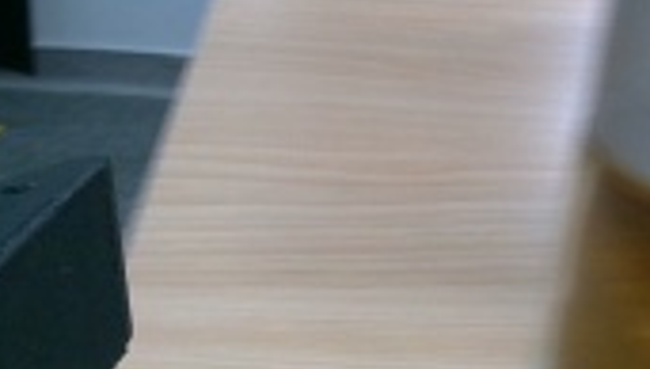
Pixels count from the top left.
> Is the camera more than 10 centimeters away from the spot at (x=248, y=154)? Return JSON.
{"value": true}
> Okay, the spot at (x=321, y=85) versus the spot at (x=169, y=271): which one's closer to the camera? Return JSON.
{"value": "spot at (x=169, y=271)"}
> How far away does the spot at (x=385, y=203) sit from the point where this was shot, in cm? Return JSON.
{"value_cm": 30.8}
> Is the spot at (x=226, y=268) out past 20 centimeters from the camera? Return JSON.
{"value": true}
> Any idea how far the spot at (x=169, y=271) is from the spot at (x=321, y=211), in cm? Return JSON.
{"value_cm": 6.0}
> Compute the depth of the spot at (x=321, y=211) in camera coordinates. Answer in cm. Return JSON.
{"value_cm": 30.1}
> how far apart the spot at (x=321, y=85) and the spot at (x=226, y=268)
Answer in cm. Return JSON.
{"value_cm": 14.6}
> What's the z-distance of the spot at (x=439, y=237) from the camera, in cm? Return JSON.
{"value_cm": 29.0}
